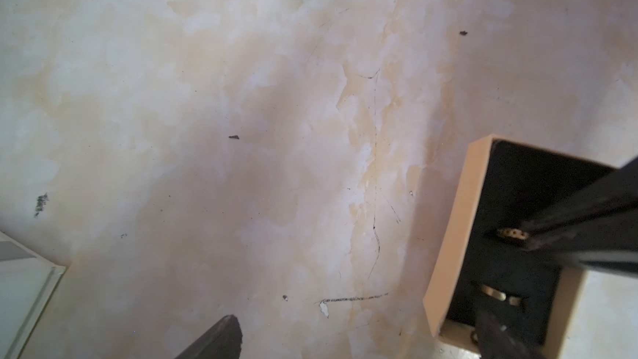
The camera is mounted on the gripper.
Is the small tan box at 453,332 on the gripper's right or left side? Right
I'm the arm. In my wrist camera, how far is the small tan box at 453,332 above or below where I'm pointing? Down by 0.3 in
